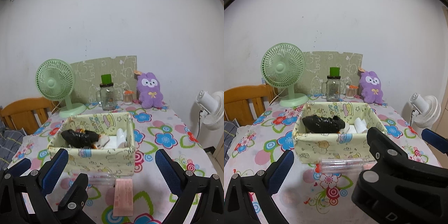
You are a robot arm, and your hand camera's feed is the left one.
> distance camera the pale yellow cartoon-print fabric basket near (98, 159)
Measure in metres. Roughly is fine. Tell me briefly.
Estimated at 0.20 m.
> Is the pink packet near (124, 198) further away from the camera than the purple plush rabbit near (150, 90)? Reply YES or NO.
NO.
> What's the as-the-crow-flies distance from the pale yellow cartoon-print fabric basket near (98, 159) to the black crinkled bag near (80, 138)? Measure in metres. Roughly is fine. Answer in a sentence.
My estimate is 0.07 m.
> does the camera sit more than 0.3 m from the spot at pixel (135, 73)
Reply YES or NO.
YES.
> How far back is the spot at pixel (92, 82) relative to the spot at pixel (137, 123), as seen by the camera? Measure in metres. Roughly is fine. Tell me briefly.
Just about 0.23 m.
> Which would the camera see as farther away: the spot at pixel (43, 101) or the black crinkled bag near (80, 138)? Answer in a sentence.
The more distant is the spot at pixel (43, 101).
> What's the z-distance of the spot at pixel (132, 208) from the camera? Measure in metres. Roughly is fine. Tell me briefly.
About 0.15 m.
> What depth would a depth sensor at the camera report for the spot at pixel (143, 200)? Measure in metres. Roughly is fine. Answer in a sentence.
That's 0.16 m.
